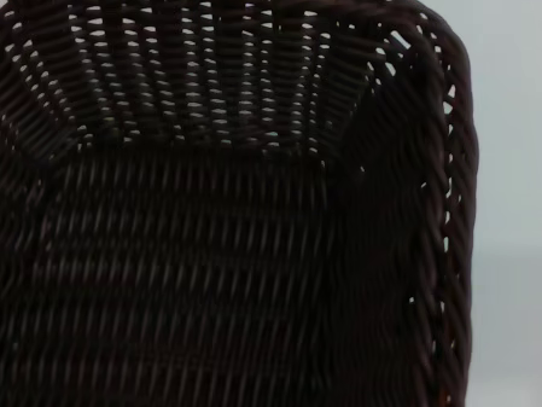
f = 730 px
Straight-line distance, pixel (x=254, y=208) to pixel (x=379, y=333) (cm)? Roughly is fine. Answer in JSON. Answer: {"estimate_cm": 10}
Could you estimate how far pixel (x=339, y=6) is from the camera (cm)? Roughly is fine. Answer in JSON. Answer: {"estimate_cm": 27}
Out of pixel (x=500, y=246) and pixel (x=379, y=333), which is closer in? Answer in JSON. Answer: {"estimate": "pixel (x=379, y=333)"}
Let me check the distance from pixel (x=339, y=6) to pixel (x=193, y=180). Answer in cm. Roughly is fine. Answer in JSON. Answer: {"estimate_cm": 12}
Where along the depth axis is pixel (x=10, y=256), counting from the camera (cm)? Roughly is fine. Answer in JSON. Answer: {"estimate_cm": 33}
Determine the distance from pixel (x=68, y=193) to pixel (x=500, y=246). Answer in cm. Roughly is fine. Answer in JSON. Answer: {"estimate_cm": 20}
What distance separates pixel (x=68, y=193) from the camera (cm)? Roughly is fine. Answer in JSON. Answer: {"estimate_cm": 35}
the camera and pixel (x=254, y=208) less than 70 cm apart? Answer in JSON. Answer: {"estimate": true}
